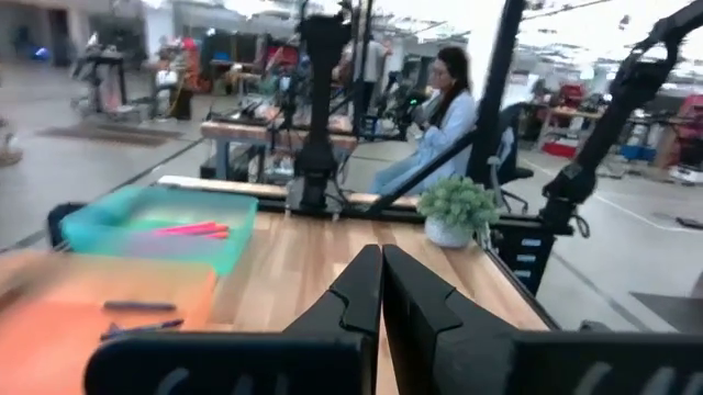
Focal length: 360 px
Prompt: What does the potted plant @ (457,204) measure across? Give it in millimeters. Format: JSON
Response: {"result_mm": 149}

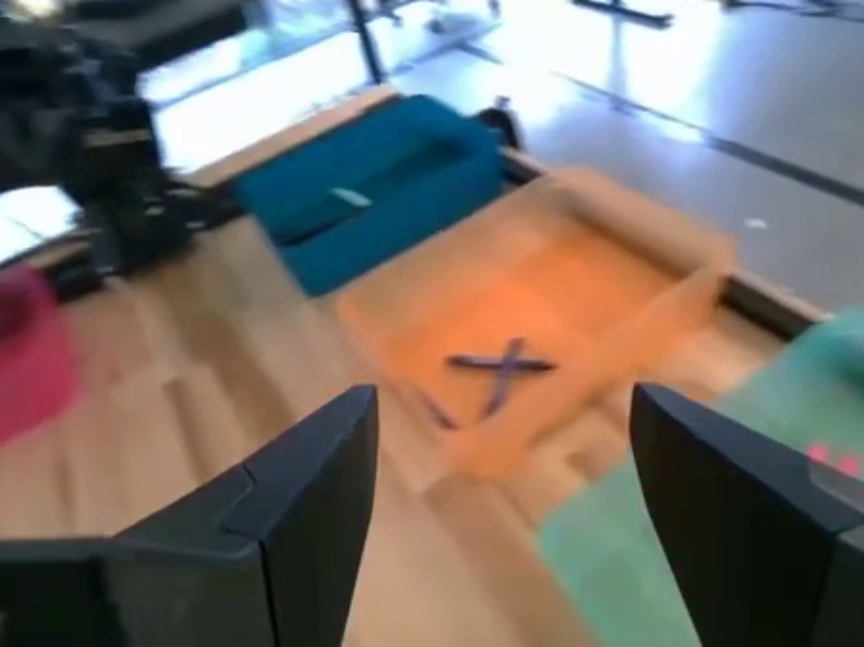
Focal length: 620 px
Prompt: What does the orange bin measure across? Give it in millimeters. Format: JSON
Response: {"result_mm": 262}

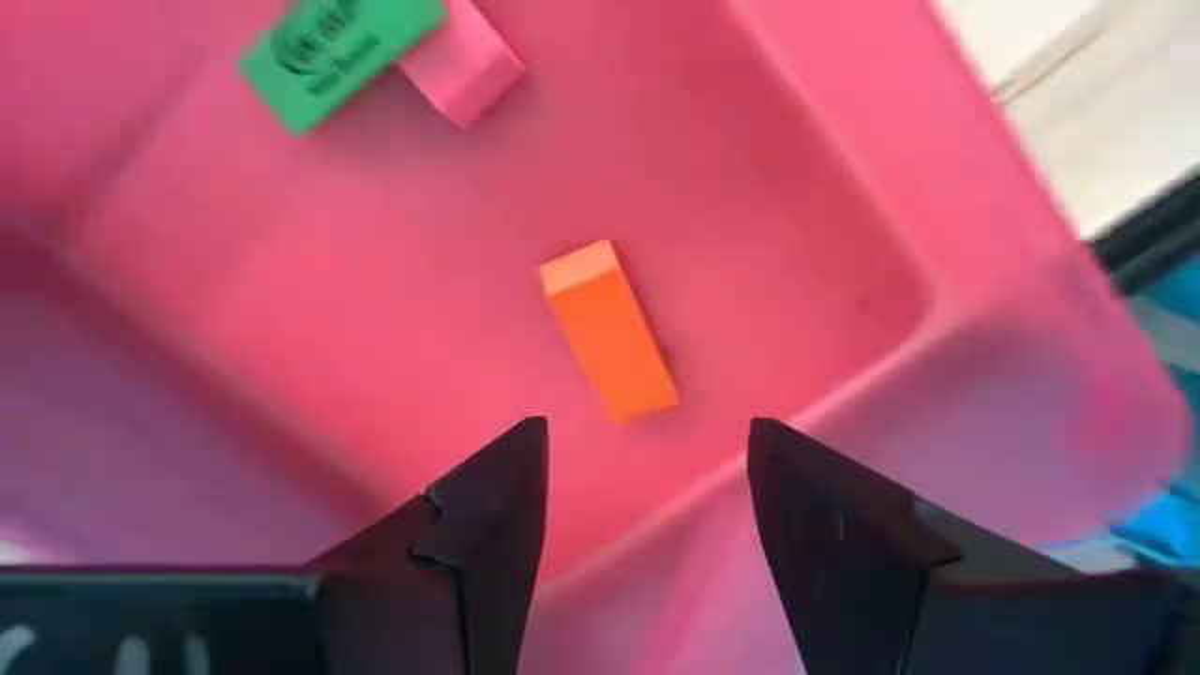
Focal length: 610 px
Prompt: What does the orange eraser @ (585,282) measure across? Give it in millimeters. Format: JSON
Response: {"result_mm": 20}

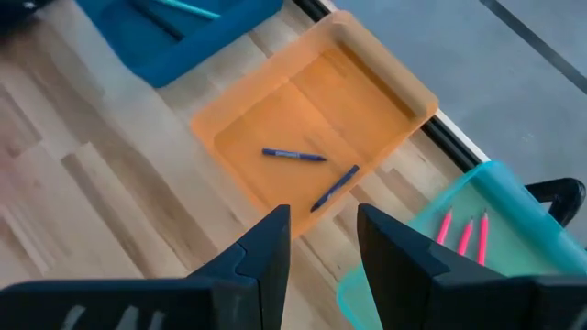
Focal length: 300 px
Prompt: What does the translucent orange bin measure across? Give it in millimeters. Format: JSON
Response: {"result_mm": 265}

